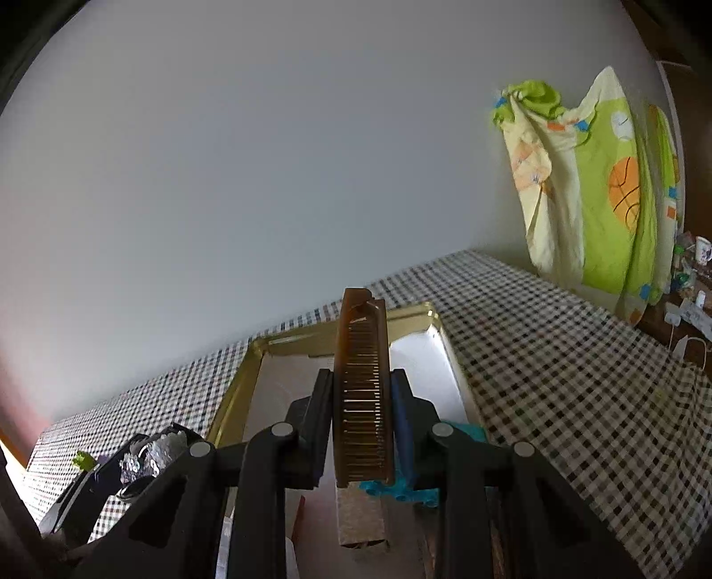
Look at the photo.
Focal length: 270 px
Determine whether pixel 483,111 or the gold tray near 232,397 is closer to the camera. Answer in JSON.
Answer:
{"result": "gold tray near 232,397"}
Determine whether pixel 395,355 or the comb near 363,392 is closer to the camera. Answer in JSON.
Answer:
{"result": "comb near 363,392"}
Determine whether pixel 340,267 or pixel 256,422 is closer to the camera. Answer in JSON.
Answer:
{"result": "pixel 256,422"}
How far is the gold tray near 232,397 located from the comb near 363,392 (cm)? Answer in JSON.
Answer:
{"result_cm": 16.4}
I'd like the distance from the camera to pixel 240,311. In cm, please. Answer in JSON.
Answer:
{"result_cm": 38.6}
